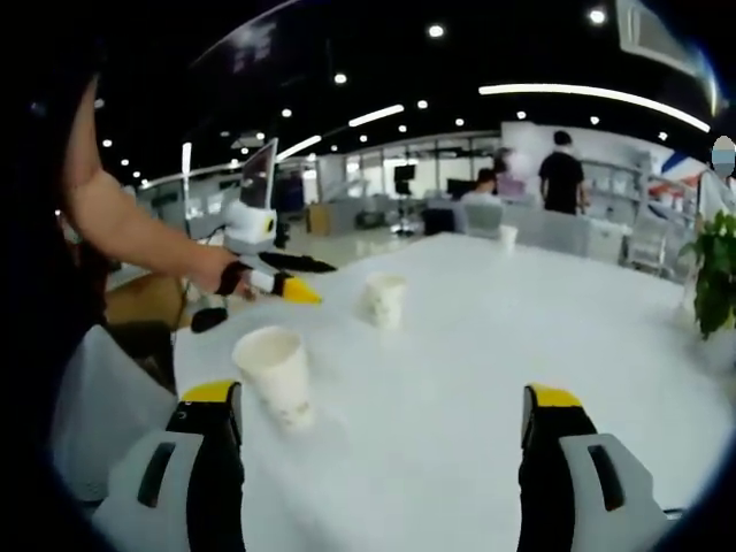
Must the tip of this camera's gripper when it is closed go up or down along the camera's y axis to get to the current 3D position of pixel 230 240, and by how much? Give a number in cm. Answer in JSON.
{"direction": "up", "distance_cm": 11.0}

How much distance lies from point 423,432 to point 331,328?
0.26 meters

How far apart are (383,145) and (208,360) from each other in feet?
19.83

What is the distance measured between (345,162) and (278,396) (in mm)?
6029

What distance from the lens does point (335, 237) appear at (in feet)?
17.09

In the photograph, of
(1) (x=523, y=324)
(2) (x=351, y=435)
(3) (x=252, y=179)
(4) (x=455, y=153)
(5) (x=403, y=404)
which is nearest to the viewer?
(2) (x=351, y=435)

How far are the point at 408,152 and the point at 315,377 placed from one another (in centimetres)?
600.2

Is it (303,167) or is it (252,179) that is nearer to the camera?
(252,179)

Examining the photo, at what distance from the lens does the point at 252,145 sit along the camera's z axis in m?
4.50

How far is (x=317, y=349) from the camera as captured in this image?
37.4cm

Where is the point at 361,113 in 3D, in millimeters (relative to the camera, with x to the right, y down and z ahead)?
(-364, -3310, 4013)

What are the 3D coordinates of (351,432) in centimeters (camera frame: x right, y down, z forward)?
(-3.1, 16.5, 22.4)

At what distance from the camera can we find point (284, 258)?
0.39 metres

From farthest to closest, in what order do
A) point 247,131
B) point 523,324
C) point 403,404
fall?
1. point 247,131
2. point 523,324
3. point 403,404

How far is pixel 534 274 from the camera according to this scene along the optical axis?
61.4cm

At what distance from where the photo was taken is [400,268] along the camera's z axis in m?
0.72

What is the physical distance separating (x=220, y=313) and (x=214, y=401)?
19.36 inches

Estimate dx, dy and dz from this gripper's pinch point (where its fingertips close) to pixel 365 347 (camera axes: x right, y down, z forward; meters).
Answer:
(-0.035, 0.052, 0.246)

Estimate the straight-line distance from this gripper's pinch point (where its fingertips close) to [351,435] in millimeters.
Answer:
151

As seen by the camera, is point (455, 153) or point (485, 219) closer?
point (485, 219)

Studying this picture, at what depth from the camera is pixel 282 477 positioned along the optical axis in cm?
16.3

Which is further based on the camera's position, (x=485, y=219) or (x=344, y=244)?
(x=344, y=244)

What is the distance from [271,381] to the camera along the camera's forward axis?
0.18 metres

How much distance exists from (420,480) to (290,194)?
611.4 centimetres

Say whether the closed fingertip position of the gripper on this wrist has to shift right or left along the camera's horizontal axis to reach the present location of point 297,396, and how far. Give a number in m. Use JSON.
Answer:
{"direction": "left", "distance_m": 0.091}

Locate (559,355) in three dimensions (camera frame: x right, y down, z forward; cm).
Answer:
(28.0, 11.9, 29.0)

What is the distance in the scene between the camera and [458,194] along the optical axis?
4.85 metres
